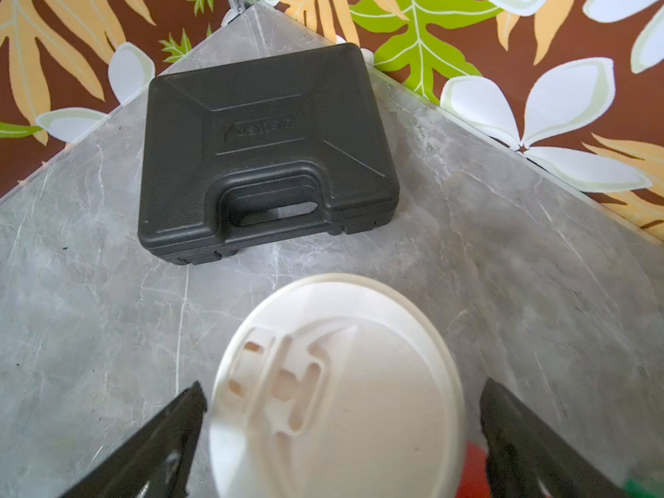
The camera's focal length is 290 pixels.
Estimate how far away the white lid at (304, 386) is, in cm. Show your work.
True size ≈ 8.0 cm
Opposite edges: (214, 386), (461, 386)
Size in pixels = 461 - 214 = 247 px
Distance = focal length × true size / size in pixels = 290 × 8.0 / 247 = 9.4 cm
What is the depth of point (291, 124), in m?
0.276
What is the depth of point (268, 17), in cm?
43.5
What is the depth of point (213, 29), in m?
0.482
